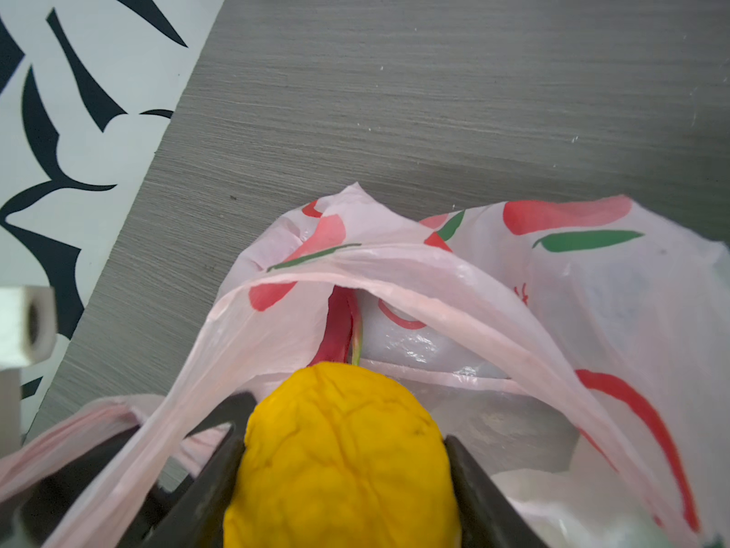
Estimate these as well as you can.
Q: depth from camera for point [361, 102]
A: 34.3 cm
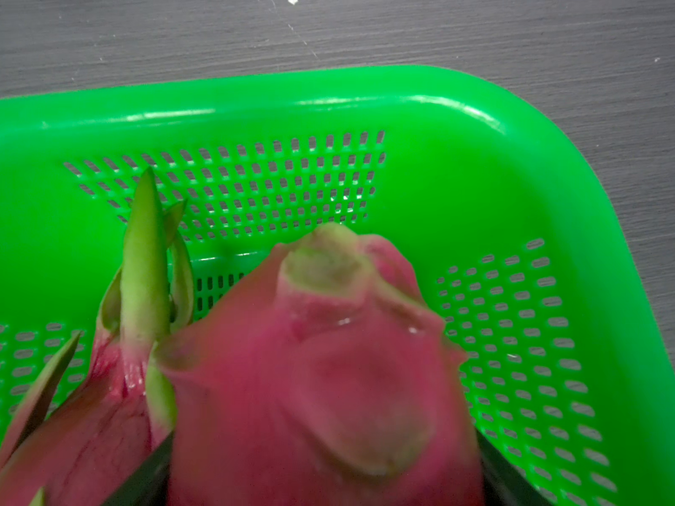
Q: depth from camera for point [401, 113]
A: 11.3 cm
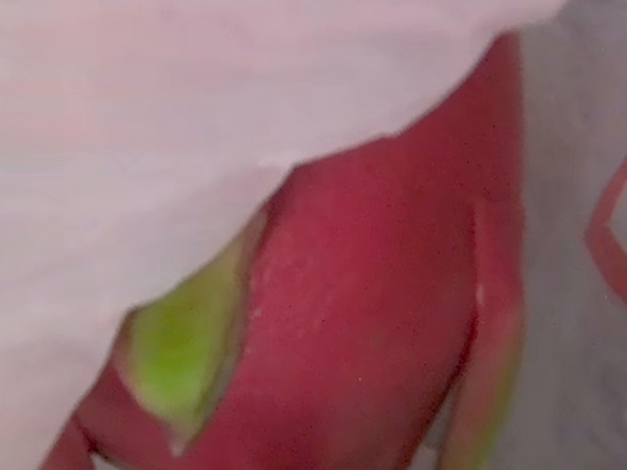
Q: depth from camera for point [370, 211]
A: 7.6 cm
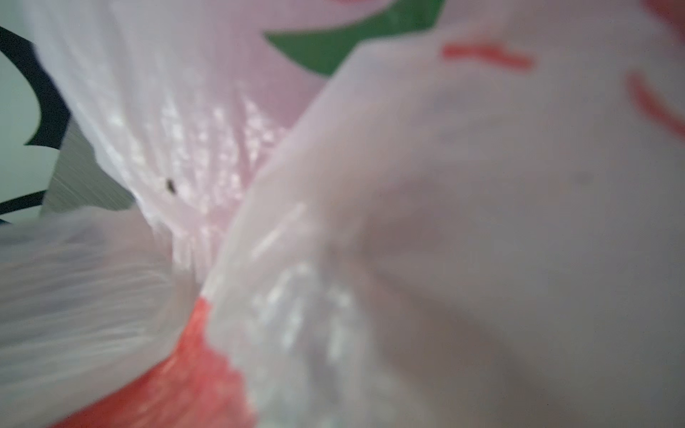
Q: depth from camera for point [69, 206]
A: 26.8 cm
